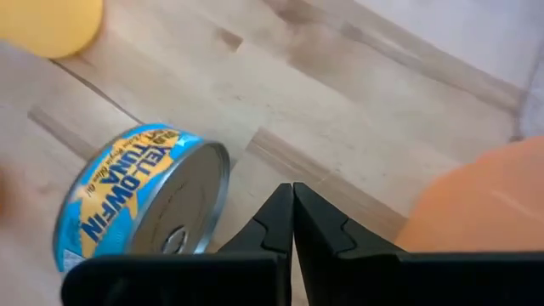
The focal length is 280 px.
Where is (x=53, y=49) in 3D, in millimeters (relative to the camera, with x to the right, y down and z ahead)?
(-152, -71, 192)

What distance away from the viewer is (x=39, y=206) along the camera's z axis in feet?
0.633

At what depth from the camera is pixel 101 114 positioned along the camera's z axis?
0.641 ft

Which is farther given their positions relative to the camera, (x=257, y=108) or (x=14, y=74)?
(x=14, y=74)

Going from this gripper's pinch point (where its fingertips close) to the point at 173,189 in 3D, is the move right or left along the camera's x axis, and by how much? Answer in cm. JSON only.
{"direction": "left", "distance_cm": 4.9}

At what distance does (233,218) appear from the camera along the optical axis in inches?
6.85

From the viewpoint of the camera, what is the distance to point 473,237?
154 mm

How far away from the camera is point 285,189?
3.84 inches

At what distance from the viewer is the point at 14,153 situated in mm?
201

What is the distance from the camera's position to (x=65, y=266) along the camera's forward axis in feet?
0.318

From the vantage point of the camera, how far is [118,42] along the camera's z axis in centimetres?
20.1

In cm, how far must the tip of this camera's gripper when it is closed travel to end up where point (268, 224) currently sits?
4.0

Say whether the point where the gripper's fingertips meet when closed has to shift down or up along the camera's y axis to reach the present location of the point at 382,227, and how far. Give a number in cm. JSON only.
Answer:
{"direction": "down", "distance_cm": 2.7}

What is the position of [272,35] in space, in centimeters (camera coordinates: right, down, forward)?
(0.1, -7.7, 18.6)

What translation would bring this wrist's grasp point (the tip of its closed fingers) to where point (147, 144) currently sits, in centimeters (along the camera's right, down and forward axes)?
(-6.0, -2.1, 0.2)

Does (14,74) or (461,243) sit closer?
(461,243)

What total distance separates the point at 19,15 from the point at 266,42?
0.146 m

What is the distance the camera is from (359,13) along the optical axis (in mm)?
180

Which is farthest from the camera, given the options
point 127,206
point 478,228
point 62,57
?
point 62,57

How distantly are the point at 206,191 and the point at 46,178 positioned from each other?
135 millimetres

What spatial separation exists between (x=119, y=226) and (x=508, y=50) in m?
0.224

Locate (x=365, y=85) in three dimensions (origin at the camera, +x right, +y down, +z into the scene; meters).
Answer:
(0.060, -0.041, 0.173)

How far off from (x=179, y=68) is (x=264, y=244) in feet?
0.538

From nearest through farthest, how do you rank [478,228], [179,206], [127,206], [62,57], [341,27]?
1. [127,206]
2. [179,206]
3. [478,228]
4. [341,27]
5. [62,57]

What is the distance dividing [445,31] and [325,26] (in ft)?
0.245

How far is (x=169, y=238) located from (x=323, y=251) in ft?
0.258

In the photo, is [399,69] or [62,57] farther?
[62,57]
